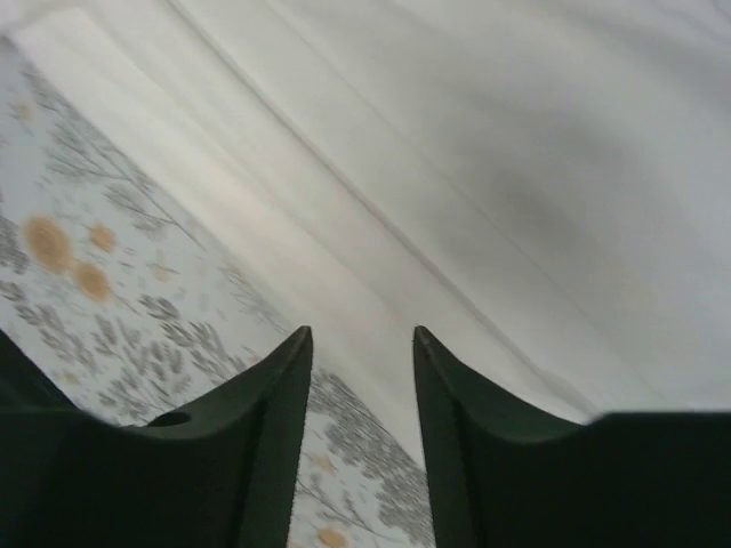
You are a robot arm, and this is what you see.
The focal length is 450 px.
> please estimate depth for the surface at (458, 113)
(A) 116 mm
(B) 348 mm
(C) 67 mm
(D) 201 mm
(D) 201 mm
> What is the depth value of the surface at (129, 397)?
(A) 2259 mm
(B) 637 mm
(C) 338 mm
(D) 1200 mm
(C) 338 mm
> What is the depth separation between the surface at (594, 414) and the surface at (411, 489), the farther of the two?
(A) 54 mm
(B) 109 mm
(A) 54 mm
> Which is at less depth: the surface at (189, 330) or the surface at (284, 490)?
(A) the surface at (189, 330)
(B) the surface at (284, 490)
(B) the surface at (284, 490)
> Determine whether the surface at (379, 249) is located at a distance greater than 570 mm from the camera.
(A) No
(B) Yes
(A) No
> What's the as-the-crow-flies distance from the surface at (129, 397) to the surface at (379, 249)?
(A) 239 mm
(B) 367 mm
(A) 239 mm
